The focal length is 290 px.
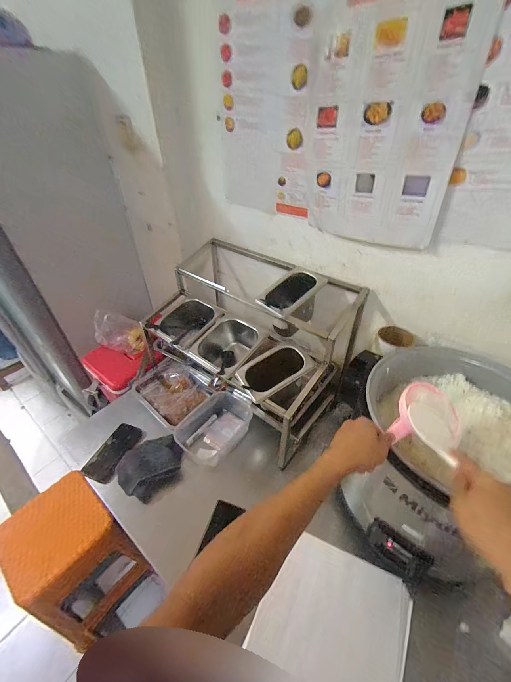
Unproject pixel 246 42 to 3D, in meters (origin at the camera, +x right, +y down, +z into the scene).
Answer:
(-0.019, -0.632, 0.614)

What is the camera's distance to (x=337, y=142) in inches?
23.03

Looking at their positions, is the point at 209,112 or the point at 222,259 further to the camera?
the point at 222,259

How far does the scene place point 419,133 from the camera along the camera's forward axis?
20.21 inches

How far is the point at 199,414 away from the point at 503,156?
2.812 feet

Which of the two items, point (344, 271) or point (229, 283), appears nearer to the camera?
point (344, 271)

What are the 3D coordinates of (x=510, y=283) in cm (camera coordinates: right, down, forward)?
(48.3, -10.9, 54.8)

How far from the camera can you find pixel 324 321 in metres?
0.912

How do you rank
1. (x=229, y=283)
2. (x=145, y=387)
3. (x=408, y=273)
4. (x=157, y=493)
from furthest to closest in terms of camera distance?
(x=229, y=283), (x=145, y=387), (x=157, y=493), (x=408, y=273)

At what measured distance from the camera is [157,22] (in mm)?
691

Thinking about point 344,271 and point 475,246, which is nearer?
point 475,246

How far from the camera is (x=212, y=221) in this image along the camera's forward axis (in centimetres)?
95.2

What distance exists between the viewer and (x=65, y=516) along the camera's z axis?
91.9 cm

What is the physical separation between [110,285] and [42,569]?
0.943 m

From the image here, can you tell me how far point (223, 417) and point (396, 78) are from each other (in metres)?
0.848

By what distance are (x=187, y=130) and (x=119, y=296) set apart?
2.264ft

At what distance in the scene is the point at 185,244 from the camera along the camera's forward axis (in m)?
1.025

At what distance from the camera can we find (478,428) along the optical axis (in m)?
0.539

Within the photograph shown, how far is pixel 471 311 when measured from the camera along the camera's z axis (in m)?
0.614

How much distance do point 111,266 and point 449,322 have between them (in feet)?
3.865

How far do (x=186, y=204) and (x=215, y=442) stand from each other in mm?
752

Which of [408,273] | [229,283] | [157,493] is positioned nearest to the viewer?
[408,273]

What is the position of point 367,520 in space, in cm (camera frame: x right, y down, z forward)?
(23.9, 38.3, 61.7)
